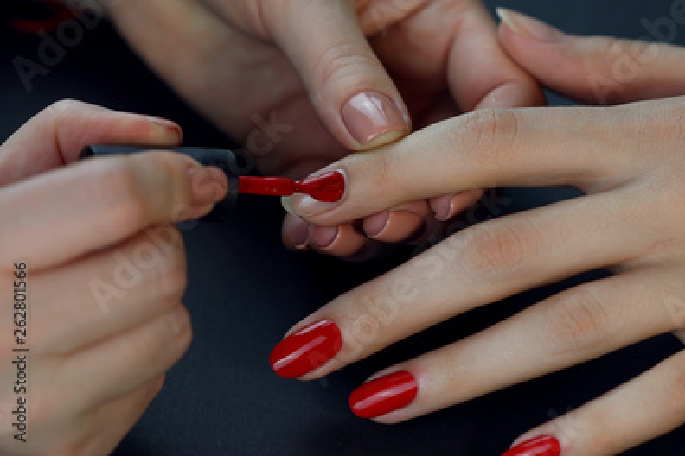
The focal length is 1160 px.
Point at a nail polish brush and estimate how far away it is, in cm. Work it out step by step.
Pixel: (237, 177)
Opposite edges: (85, 149), (341, 194)
Size in the image = √((341 − 85)² + (194 − 149)²) = 260 px
Physical size ≈ 5.3 cm
Depth = focal length × physical size / size in the image = 1160 × 5.3 / 260 = 23.6 cm
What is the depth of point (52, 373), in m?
0.20
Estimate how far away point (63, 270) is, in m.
0.20
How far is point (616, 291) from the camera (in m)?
0.25
